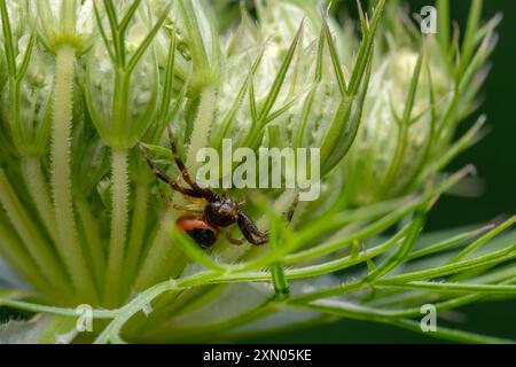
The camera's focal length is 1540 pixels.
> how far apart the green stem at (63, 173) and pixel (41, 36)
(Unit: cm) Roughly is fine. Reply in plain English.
The direct distance between the green stem at (63, 173) and pixel (41, 36) works out to 1 cm.
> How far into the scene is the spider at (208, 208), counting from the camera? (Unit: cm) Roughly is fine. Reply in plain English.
The photo places the spider at (208, 208) at a depth of 13 cm.
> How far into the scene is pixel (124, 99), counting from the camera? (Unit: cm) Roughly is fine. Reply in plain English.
The depth of pixel (124, 99) is 12 cm.
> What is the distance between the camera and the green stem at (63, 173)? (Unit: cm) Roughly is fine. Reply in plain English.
The green stem at (63, 173) lies at roughly 13 cm from the camera.
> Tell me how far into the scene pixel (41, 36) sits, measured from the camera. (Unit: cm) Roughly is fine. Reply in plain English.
From the lens, pixel (41, 36) is about 13 cm away.
